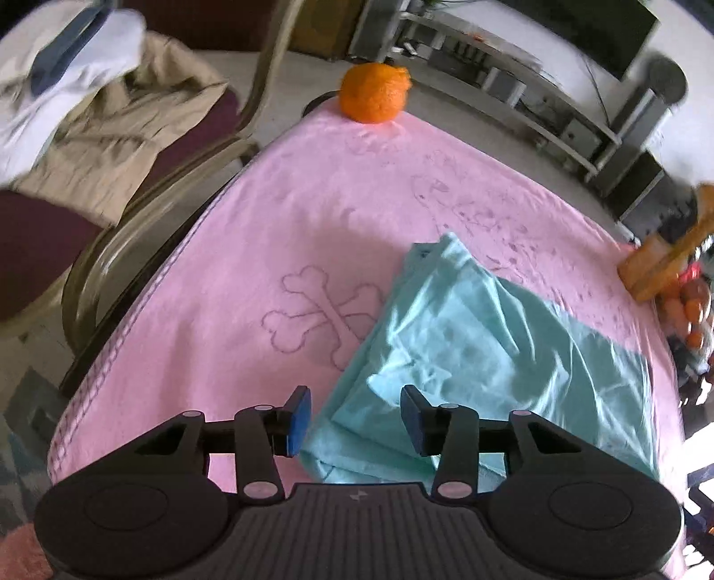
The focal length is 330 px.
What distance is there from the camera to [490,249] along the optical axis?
32.8cm

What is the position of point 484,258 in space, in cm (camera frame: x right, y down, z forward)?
(12.5, -5.7, 31.6)

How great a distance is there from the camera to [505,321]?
0.833 feet

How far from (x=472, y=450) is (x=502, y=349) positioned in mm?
188

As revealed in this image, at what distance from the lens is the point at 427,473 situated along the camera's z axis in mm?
176

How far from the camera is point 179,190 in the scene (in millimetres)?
236

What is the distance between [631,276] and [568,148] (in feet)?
5.938

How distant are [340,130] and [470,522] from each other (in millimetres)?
425

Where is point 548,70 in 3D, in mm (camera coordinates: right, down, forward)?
(1206, -1566, 1429)

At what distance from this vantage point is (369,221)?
29.3cm

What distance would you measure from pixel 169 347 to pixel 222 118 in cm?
23.9

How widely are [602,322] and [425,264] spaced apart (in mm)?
279

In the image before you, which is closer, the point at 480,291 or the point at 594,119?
the point at 480,291

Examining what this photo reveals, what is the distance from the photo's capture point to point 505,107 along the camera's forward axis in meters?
1.607

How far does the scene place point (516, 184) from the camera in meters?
0.454

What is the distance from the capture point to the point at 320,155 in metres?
0.330

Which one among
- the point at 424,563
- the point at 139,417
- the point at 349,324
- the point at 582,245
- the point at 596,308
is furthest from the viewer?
the point at 582,245

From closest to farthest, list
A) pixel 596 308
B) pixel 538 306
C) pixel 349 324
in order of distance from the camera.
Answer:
pixel 349 324
pixel 538 306
pixel 596 308

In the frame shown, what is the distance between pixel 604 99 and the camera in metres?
1.405

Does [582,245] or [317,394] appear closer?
[317,394]

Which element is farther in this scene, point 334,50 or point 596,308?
point 334,50

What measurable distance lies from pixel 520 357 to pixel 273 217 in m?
0.231

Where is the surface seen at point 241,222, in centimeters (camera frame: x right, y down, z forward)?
(-9.6, -7.5, 24.9)
